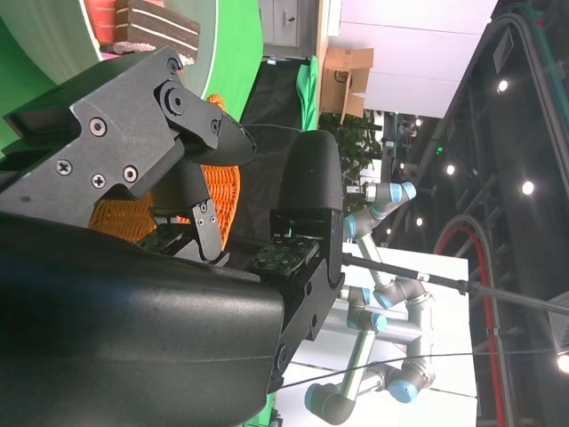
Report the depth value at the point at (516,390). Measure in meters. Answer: 4.005
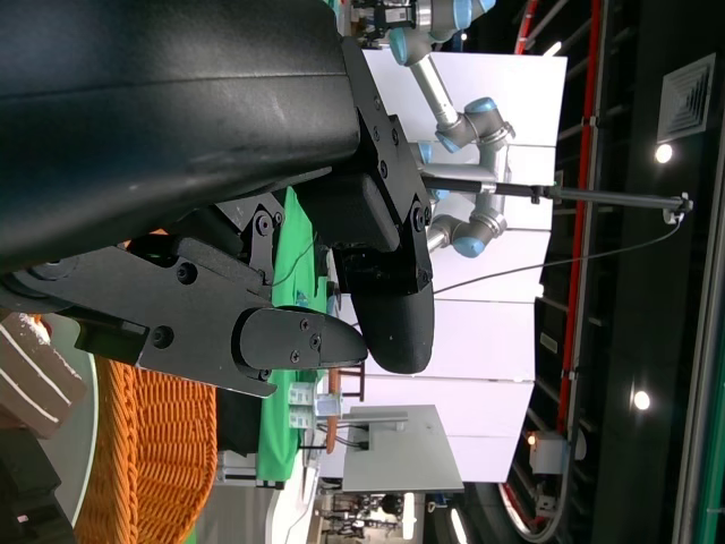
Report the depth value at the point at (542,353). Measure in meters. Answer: 5.751
